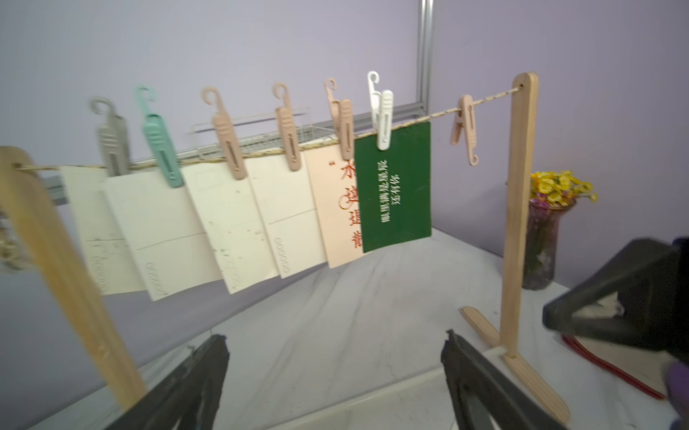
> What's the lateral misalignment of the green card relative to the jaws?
6.3 cm to the right
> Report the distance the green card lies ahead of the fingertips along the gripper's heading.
About 20.9 cm
